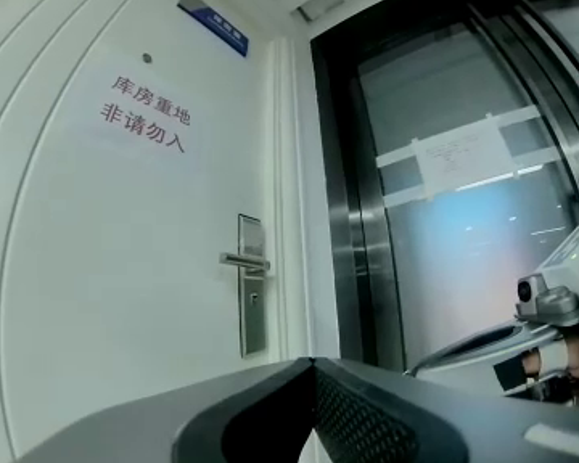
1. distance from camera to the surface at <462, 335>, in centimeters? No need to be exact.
Roughly 62 cm from the viewpoint.
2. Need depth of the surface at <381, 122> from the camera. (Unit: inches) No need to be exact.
Maybe 40 in.
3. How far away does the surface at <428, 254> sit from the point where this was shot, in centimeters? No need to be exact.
76 cm or so.
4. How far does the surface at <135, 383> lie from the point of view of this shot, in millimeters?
Maybe 313 mm.
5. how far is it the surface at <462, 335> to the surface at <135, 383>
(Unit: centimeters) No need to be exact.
The distance is about 86 cm.
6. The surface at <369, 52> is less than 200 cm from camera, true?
Yep.
